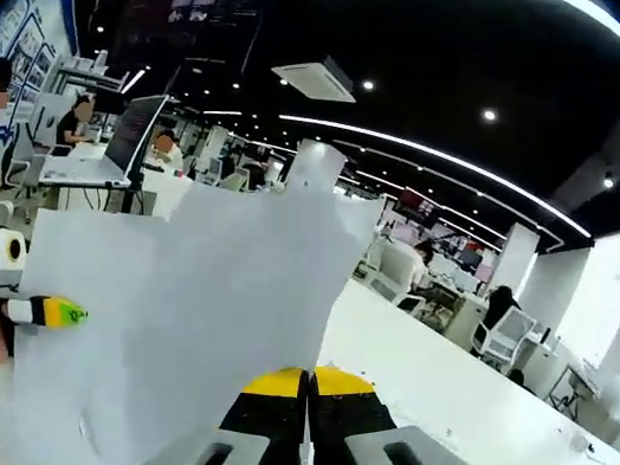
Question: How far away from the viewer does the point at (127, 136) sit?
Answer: About 0.550 meters from the camera.

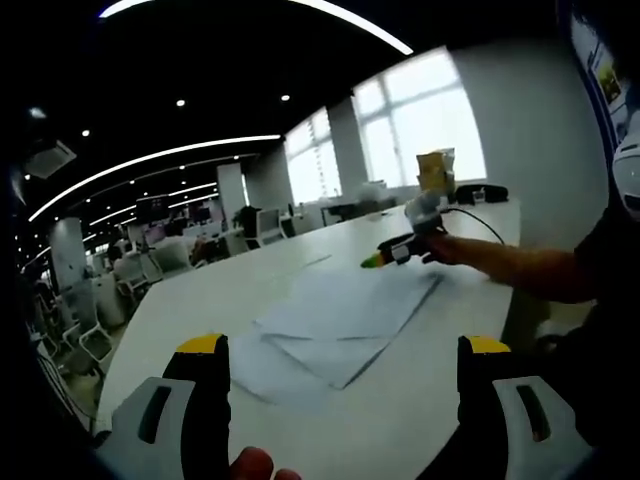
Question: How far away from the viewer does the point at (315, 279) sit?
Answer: About 0.544 meters from the camera.

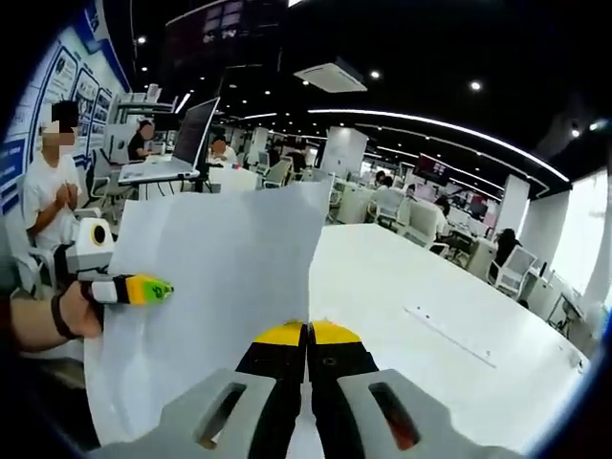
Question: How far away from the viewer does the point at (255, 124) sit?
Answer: About 5.014 meters from the camera.

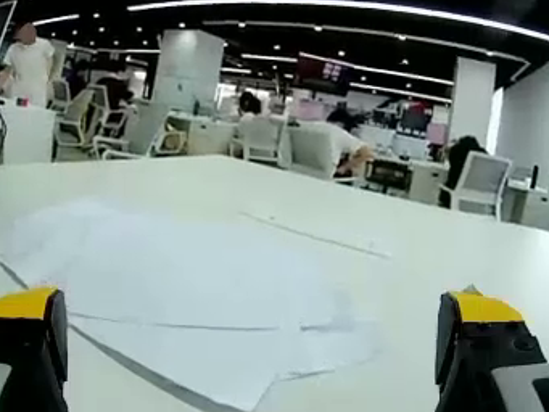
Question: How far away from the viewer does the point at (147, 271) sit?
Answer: About 0.363 meters from the camera.

